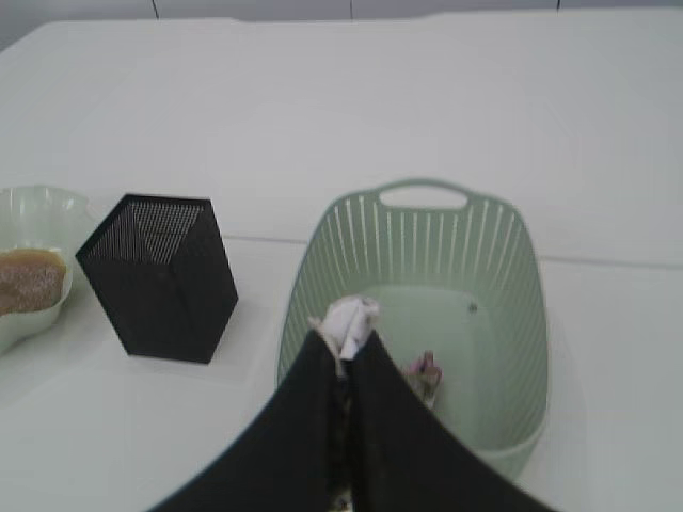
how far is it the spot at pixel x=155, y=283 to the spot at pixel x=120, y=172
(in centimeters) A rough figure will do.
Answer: around 33cm
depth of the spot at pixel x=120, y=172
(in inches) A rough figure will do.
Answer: around 25in
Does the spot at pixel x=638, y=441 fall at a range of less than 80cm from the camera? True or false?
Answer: true
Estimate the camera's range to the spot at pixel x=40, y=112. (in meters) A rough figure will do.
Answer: around 0.79m
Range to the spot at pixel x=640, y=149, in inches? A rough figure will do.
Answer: around 23in
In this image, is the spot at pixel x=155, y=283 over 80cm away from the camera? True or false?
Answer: false
